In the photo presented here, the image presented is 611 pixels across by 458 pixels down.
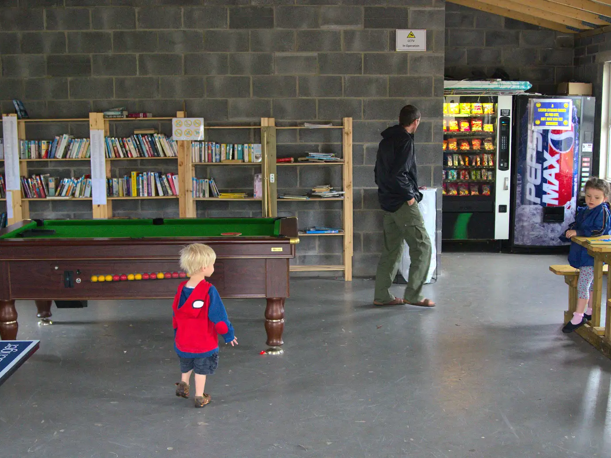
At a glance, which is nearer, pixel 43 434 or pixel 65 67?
pixel 43 434

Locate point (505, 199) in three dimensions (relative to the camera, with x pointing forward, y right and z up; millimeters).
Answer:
(8867, 2491, 364)

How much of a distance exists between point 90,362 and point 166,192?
279cm

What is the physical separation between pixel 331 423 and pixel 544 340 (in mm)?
2157

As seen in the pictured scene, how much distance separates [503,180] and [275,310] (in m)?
4.92

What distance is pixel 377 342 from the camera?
17.0ft

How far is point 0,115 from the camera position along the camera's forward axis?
7.35m

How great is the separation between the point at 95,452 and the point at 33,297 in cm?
168

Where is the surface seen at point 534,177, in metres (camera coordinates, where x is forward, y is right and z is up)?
(8.65, 2.78, 0.63)

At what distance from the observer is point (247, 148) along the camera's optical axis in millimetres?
7197

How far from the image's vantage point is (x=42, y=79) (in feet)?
23.9

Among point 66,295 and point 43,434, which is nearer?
point 43,434

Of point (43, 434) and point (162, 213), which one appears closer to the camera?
point (43, 434)

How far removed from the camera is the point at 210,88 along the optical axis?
23.8 feet

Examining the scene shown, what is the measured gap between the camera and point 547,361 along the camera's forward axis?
4745 mm

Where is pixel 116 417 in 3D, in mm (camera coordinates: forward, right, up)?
(3882, -1028, -1026)

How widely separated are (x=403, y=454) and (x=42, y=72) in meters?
5.66

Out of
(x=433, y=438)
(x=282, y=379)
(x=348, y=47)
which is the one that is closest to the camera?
(x=433, y=438)

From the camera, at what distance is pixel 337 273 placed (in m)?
7.53

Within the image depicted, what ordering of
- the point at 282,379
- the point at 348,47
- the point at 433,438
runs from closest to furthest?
the point at 433,438, the point at 282,379, the point at 348,47

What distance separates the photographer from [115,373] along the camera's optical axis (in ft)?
15.0

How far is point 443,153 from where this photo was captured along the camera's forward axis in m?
8.99

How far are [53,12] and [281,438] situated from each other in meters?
5.41
